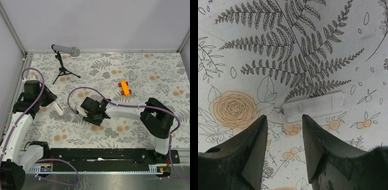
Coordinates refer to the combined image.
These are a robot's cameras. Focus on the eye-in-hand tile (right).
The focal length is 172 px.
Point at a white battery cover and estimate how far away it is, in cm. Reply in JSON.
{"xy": [313, 106], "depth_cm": 15.5}
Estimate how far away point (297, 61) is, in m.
0.14
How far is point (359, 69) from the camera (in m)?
0.15
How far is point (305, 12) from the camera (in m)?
0.12
